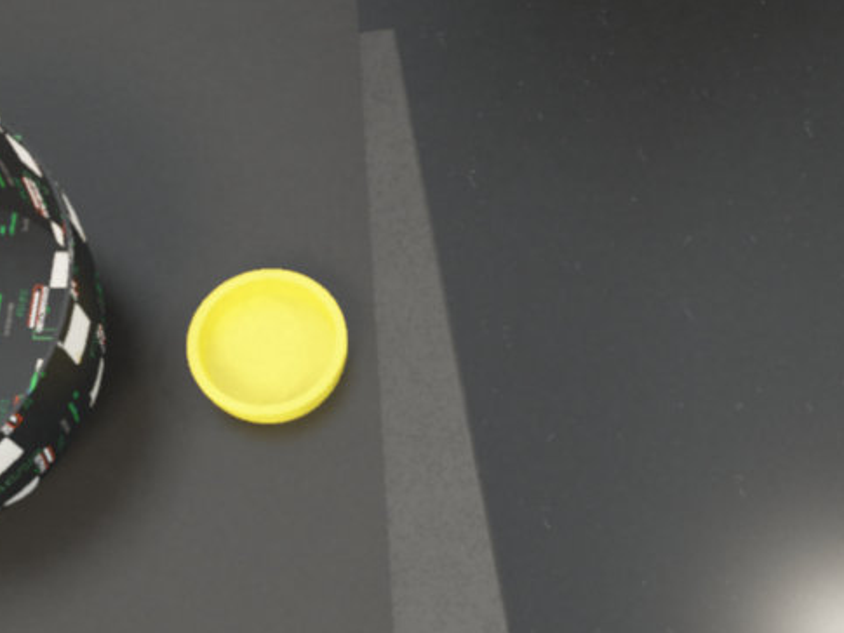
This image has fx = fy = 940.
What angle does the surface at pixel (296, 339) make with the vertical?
around 90 degrees
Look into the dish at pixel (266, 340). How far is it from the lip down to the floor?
around 1.3 cm
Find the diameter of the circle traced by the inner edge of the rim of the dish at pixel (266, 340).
around 6.2 cm
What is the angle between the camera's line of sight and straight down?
around 25 degrees
